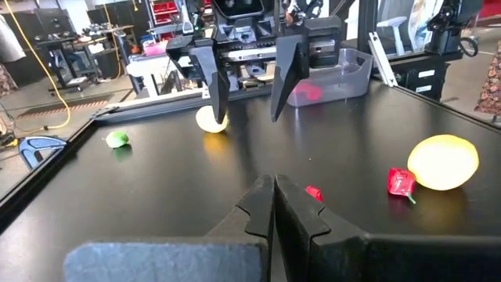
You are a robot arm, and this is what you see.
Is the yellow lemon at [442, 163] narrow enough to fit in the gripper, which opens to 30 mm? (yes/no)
no
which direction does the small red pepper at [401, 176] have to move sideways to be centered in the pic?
left
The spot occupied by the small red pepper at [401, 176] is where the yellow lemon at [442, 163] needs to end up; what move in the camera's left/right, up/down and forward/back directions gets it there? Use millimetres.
left 37 mm; down 16 mm; forward 13 mm
